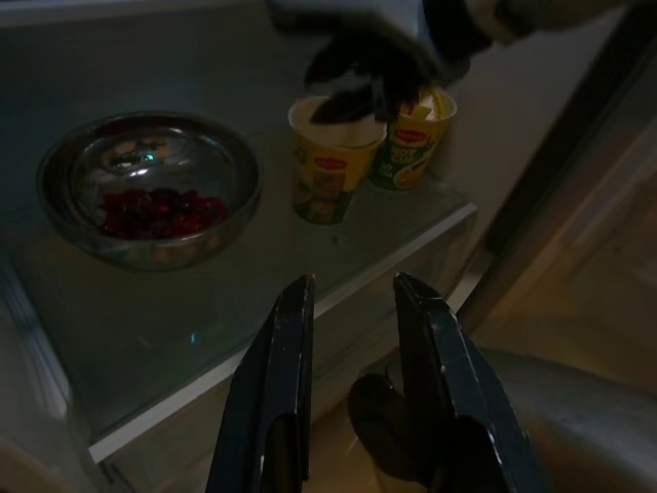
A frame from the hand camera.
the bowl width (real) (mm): 172
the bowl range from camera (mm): 408
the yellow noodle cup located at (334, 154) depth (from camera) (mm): 377
